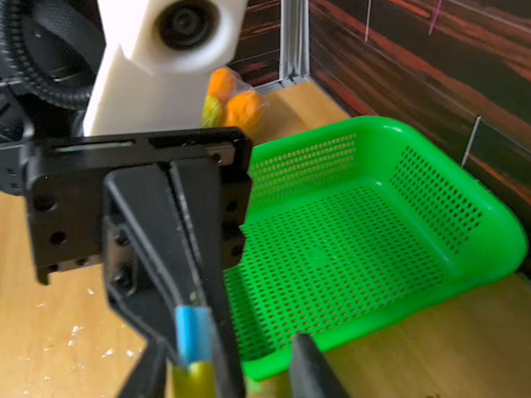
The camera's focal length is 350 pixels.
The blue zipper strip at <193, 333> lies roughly 1 centimeter from the fingertips.
